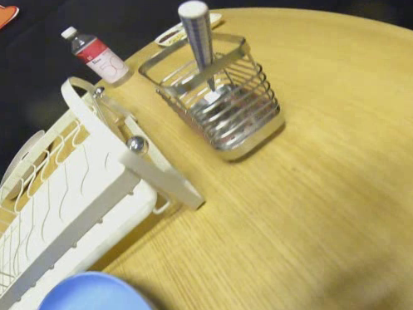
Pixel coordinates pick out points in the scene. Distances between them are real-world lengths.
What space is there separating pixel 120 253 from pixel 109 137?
0.433ft

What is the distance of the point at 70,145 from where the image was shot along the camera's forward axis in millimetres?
480

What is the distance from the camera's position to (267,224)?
16.7 centimetres

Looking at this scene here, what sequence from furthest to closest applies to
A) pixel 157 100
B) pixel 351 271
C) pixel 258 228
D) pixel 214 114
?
pixel 157 100 → pixel 214 114 → pixel 258 228 → pixel 351 271

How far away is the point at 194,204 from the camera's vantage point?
0.198m

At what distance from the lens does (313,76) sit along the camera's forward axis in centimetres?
25.3

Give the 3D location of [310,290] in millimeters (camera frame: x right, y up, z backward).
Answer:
(59, -80, -123)

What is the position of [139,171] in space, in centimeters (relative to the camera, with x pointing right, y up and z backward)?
(-3.9, -1.0, -15.6)

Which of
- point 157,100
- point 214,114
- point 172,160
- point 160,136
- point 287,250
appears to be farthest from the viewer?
point 157,100

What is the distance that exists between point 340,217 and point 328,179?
0.108 ft

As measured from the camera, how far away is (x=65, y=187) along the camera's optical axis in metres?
0.356

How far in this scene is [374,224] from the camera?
130 millimetres

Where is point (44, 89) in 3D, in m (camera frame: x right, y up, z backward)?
(-0.431, 0.241, -0.646)

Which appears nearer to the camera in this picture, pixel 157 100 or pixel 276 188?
pixel 276 188

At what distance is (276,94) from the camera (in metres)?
0.258

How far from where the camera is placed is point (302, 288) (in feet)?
0.415

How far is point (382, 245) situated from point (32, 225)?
1.434 feet

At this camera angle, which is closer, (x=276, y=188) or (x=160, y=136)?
(x=276, y=188)

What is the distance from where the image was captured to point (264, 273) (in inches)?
5.67

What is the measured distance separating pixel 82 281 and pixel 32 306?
4.68 inches

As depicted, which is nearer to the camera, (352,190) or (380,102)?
(352,190)

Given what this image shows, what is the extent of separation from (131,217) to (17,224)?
31.6 cm

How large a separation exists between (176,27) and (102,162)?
1.516 ft
